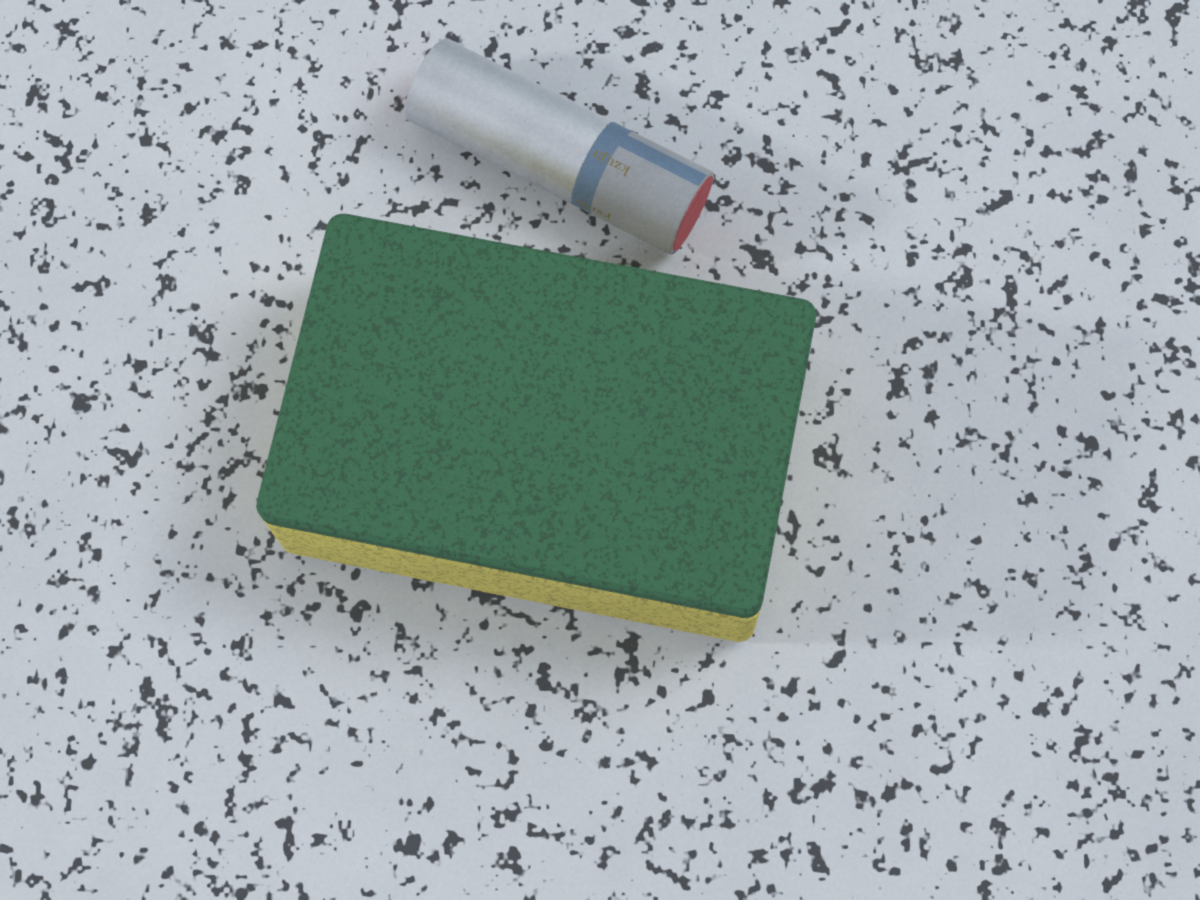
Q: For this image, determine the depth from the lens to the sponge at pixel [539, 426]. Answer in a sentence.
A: Relative to the camera, the sponge at pixel [539, 426] sits at a depth of 44.3 centimetres.
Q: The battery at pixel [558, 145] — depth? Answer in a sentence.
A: The range from the camera to the battery at pixel [558, 145] is 47.5 centimetres.
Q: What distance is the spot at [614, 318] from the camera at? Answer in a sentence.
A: The depth of the spot at [614, 318] is 44.9 centimetres.
